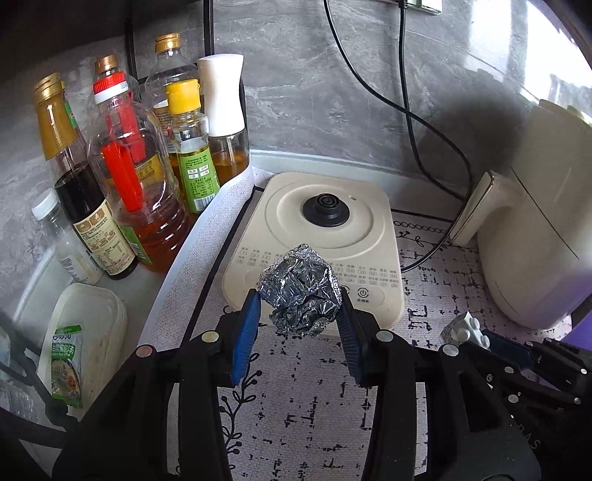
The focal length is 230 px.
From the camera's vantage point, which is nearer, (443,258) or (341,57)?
(341,57)

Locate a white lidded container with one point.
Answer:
[85, 333]

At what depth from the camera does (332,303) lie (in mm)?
103

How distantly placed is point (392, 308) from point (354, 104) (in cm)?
25.1

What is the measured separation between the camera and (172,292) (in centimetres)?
19.2

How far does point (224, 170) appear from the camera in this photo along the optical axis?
0.27 metres

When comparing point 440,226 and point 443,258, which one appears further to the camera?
point 440,226

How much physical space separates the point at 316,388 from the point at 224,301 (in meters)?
0.12

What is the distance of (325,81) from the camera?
0.24m

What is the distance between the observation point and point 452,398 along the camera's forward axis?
0.04m

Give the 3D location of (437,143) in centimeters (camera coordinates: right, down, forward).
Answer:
(20.5, -13.6, 26.4)

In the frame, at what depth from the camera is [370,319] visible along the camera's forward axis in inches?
3.58

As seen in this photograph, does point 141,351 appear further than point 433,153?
No

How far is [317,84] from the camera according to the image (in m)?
0.25

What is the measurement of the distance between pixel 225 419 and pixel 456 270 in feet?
1.03

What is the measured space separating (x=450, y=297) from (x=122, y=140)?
36.6 centimetres

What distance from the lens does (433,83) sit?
0.676ft

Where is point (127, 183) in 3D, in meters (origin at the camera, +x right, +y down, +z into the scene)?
(-0.144, -0.046, 0.153)
